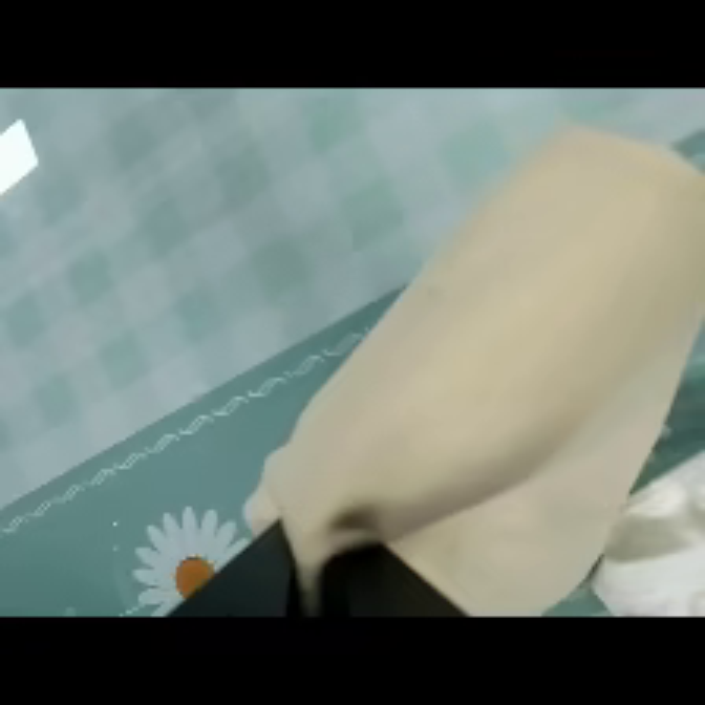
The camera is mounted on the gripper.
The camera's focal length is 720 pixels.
Question: Taking depth into account, what's the distance between the point at (23, 149) and the point at (42, 237), in inches? Digits only.
Answer: 3.1

Question: Which sits in front relative to the camera, the point at (687, 398) or the point at (300, 199)?
Answer: point at (687, 398)

Question: What's the depth of the point at (212, 212) in this frame, in inches? Digits only.
Answer: 22.6

Question: Between the point at (247, 470) and the point at (102, 457), what's the distance, in inches? Digits only.
Answer: 5.4

